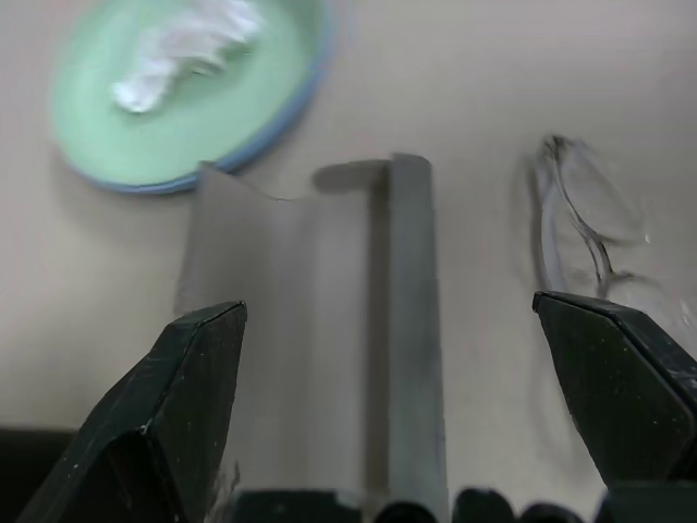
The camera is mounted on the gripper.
### The surface at column 143, row 380 is how far from the camera? A rough figure will do. Answer in a sentence.
It's about 0.06 m away.

### camera to the surface at column 174, row 109 distance pls
A rough figure will do. Answer in a sentence.
It's roughly 0.27 m from the lens.

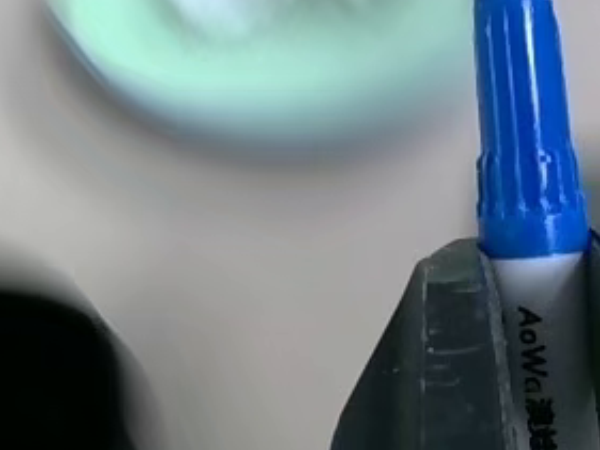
### The surface at column 150, row 195 is how far from the camera? A rough figure will do. Answer in a sentence.
It's about 0.31 m away.

### camera to the surface at column 206, row 126 distance pls
A rough figure will do. Answer in a sentence.
It's roughly 0.32 m from the lens.

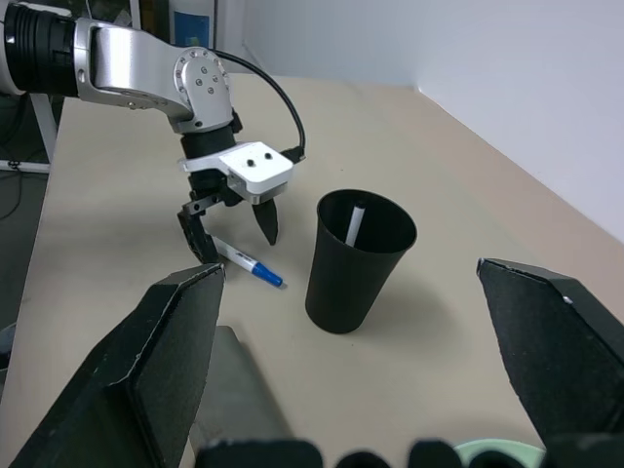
### The surface at column 20, row 73 is how far from the camera? A rough figure will do. Answer in a sentence.
It's about 0.27 m away.

### camera to the surface at column 397, row 132 distance pls
A rough figure will do. Answer in a sentence.
It's roughly 0.70 m from the lens.

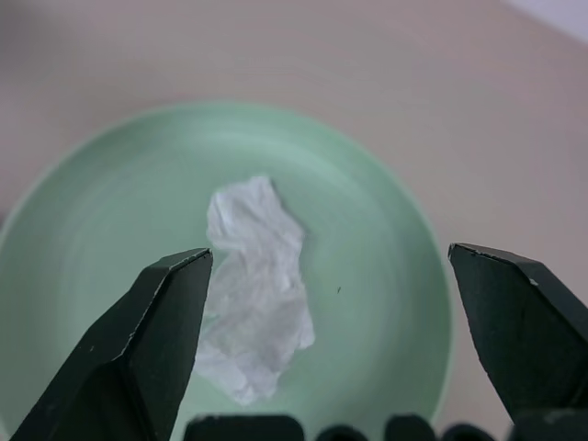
### The surface at column 146, row 230 is how far from the camera? A rough figure will do. Answer in a sentence.
It's about 0.18 m away.

### camera to the surface at column 213, row 239 distance pls
A rough figure will do. Answer in a sentence.
It's roughly 0.18 m from the lens.

